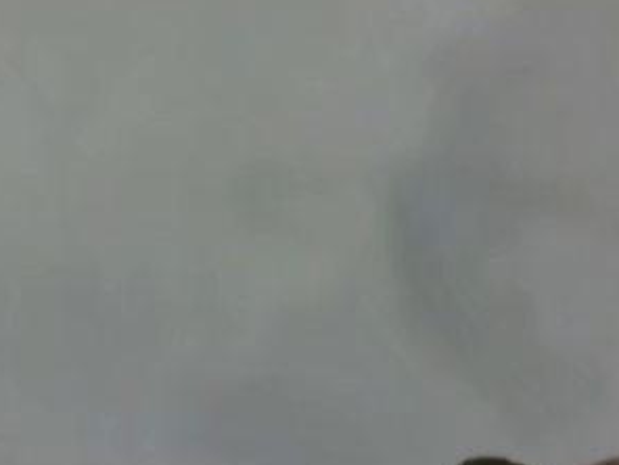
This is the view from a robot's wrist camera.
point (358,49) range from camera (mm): 477
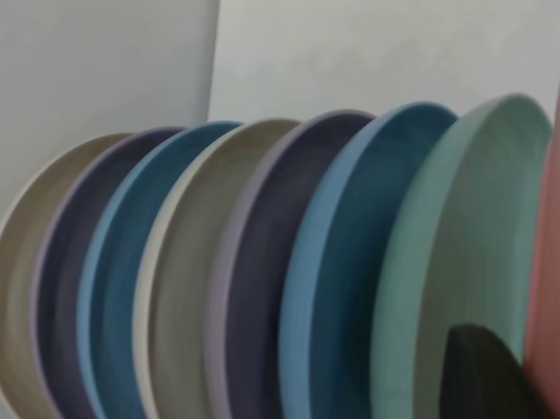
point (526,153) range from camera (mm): 309
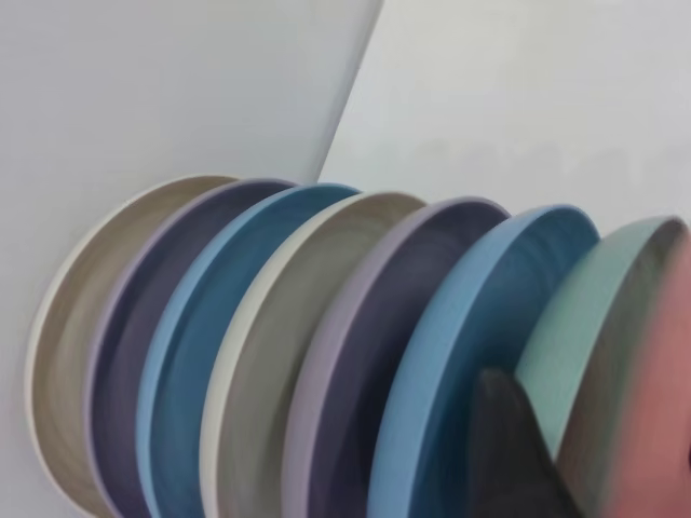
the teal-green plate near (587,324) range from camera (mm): 193
